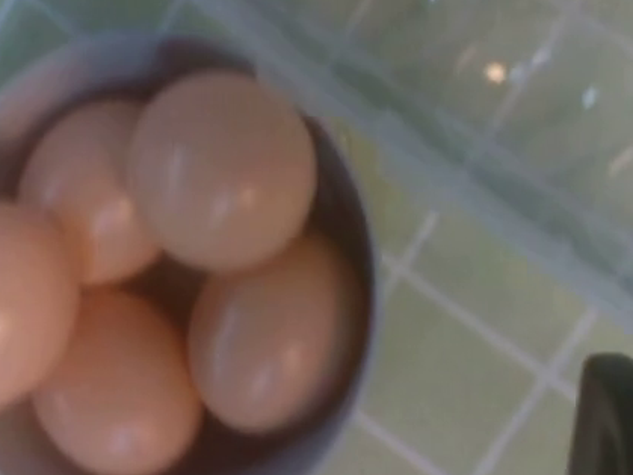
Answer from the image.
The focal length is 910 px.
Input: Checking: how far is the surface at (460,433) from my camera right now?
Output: around 24.9 cm
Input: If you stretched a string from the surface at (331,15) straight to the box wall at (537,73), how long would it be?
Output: around 5.9 cm
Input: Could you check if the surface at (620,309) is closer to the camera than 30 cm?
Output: yes
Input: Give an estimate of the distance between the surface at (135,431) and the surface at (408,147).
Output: around 10.5 cm
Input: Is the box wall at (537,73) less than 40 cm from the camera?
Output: yes
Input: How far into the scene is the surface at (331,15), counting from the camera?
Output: around 25.8 cm
